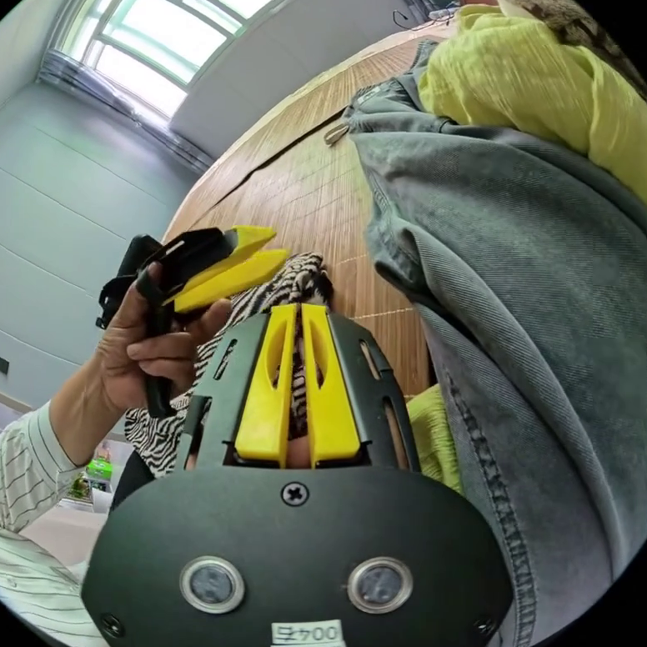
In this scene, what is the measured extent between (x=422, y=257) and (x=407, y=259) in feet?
0.054

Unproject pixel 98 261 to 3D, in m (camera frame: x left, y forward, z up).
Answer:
(1.548, 1.096, 0.430)

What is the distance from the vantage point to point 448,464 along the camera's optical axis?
97 mm

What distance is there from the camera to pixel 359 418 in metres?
0.069

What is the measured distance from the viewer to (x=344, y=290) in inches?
8.33

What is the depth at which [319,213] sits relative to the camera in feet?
0.935

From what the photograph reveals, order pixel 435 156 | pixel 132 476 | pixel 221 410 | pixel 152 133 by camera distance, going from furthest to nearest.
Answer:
pixel 152 133 → pixel 132 476 → pixel 435 156 → pixel 221 410

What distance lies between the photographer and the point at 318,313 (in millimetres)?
112

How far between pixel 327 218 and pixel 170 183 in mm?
2055

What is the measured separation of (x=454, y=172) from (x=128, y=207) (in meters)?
2.085

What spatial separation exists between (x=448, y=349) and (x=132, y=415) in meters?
0.638

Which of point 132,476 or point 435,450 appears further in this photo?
point 132,476

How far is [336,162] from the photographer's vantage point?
31.3 cm

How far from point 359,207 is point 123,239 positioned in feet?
6.109

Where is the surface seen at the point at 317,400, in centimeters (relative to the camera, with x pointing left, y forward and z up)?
(0.2, 7.3, -2.5)

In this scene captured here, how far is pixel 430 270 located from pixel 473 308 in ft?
0.080

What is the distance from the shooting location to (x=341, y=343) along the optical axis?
0.094m

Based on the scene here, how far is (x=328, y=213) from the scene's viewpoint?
274 millimetres

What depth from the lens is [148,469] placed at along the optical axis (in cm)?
30.9

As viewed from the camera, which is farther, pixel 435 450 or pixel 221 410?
pixel 435 450

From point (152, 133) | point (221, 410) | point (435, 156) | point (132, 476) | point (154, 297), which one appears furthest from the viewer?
point (152, 133)

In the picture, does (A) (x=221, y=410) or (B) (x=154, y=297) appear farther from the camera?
(B) (x=154, y=297)

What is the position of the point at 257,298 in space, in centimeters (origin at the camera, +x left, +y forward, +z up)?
(7.6, 25.8, 2.8)
